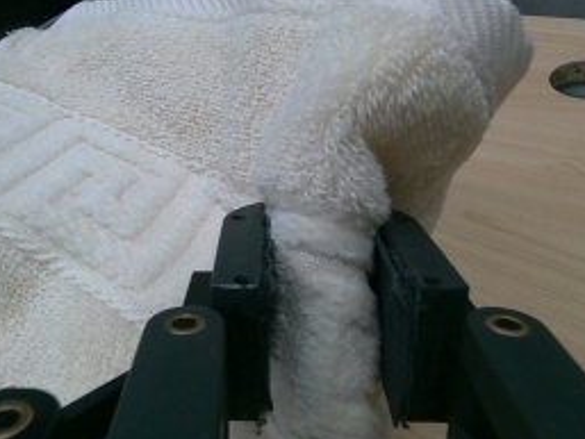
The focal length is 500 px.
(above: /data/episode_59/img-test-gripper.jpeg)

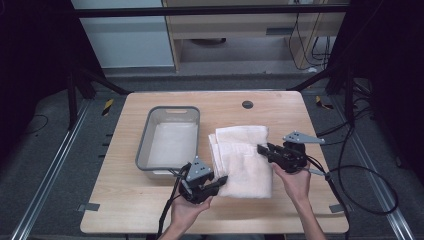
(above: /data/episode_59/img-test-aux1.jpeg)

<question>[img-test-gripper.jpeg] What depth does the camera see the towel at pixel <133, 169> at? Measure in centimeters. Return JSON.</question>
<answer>{"answer_cm": 11.3}</answer>
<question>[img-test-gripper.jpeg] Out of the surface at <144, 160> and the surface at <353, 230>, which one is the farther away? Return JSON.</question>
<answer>{"answer": "surface at <144, 160>"}</answer>
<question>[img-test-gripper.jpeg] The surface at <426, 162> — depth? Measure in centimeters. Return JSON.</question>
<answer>{"answer_cm": 9.7}</answer>
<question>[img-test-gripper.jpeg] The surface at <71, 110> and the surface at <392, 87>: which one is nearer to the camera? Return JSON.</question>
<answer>{"answer": "surface at <392, 87>"}</answer>
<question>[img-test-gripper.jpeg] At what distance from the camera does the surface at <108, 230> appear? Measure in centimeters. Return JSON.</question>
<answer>{"answer_cm": 9.7}</answer>
